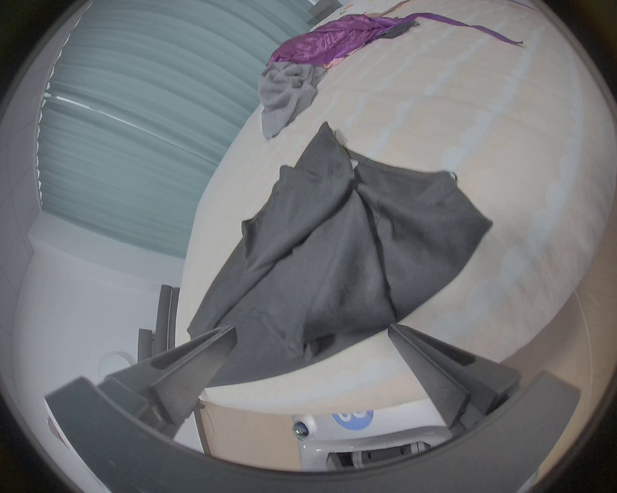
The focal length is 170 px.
Could you check if point (433, 167) is closer to the camera than 9 inches? Format: JSON
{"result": true}
please estimate depth for point (237, 251)
In inches, please. Format: JSON
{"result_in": 11.1}
What's the 3D distance point (185, 235) to point (237, 251)? In inches, please. Format: JSON
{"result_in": 84.4}
i need the depth for point (346, 369)
In inches, please. Format: JSON
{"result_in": 4.2}
